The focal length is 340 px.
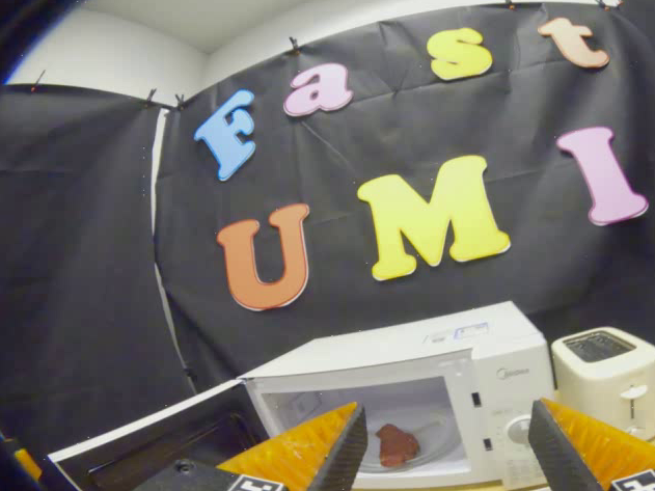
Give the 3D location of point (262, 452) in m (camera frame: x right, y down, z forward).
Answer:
(-0.030, 0.081, 0.098)

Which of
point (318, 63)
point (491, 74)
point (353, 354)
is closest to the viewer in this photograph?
point (353, 354)

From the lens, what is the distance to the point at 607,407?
0.839 feet

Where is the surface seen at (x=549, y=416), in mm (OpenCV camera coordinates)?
(83, 78, 93)

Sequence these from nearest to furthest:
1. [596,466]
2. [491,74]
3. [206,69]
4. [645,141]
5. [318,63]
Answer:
[596,466], [645,141], [491,74], [318,63], [206,69]

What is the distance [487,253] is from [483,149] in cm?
31.8

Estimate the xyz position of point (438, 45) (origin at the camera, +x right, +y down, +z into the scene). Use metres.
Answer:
(0.292, -0.764, 0.875)

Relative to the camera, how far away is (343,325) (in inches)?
33.19

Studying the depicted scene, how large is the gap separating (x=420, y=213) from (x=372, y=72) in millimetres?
574

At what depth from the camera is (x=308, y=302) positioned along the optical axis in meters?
0.885

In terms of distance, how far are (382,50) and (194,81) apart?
2.881 feet

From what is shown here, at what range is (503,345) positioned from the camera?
0.983 feet

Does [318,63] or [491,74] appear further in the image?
[318,63]

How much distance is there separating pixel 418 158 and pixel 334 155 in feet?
0.801

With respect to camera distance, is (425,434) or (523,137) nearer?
(425,434)

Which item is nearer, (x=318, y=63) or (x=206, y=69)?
(x=318, y=63)

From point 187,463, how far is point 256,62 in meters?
1.441

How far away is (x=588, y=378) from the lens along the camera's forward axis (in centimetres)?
28.8

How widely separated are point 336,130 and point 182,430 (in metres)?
0.912

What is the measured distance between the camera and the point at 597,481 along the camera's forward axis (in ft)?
0.149

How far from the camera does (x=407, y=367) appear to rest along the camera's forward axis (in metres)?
0.365

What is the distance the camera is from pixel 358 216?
88.1cm

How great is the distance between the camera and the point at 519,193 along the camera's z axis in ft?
2.350
